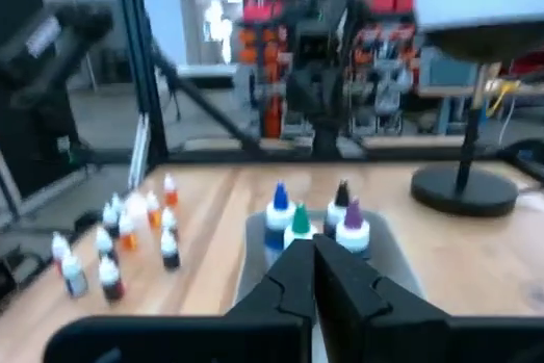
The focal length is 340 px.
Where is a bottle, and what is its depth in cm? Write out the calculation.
Position in the image: (353, 230)
Edge pixels: (336, 228), (369, 228)
Size in the image = 369 - 336 = 33 px
True size: about 2.7 cm
Distance = focal length * true size / size in the image = 340 * 2.7 / 33 = 27.8 cm
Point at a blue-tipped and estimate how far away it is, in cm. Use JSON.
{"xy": [281, 199], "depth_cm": 30.4}
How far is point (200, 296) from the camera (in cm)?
34.9
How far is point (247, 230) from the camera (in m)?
0.332
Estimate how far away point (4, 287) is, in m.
0.338
